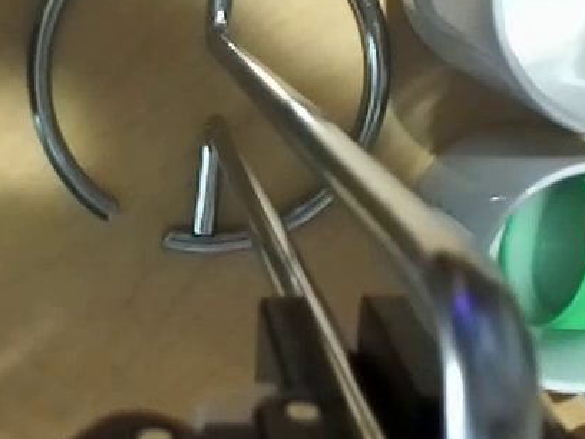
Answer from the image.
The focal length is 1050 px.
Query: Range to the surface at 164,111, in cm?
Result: about 40.4 cm
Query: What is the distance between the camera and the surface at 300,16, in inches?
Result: about 15.8 in
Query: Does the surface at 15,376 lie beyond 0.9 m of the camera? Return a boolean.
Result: false
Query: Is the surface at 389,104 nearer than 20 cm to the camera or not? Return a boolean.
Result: false
